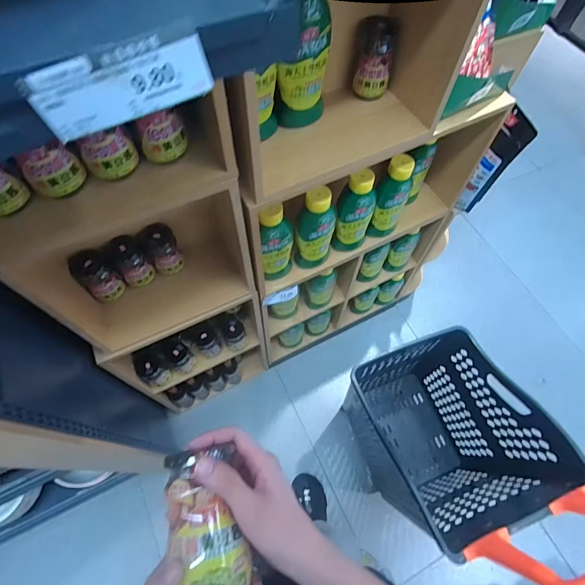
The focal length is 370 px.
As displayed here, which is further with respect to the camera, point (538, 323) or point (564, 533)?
point (538, 323)

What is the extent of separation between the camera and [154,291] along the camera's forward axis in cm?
91.0

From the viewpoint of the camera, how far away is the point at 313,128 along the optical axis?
703 millimetres

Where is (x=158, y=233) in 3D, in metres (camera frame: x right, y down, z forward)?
(-0.291, -0.128, 0.800)

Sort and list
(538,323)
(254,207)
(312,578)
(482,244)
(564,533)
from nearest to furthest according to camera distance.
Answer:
(312,578) → (254,207) → (564,533) → (538,323) → (482,244)

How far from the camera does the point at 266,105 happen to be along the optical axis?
0.62 meters

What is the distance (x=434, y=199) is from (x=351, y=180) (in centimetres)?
38.5

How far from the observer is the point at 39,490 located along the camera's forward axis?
1161 mm

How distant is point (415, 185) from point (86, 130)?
0.95 m

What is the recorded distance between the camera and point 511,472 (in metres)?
1.06

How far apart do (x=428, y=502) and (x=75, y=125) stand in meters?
1.24

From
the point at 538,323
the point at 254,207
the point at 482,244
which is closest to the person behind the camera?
the point at 254,207

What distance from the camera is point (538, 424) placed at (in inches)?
36.18

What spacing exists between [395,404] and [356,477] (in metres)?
0.31

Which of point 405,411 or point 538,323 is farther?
point 538,323

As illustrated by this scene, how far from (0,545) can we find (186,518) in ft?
4.55

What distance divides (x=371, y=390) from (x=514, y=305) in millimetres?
893

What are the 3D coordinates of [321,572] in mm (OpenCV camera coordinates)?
(25, 236, 315)

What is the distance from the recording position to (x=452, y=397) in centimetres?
125.3

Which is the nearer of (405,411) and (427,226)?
(427,226)

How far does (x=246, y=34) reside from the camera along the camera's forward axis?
228mm

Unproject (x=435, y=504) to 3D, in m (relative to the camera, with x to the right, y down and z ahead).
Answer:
(0.403, 0.594, 1.038)

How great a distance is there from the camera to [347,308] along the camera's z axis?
1.51 m
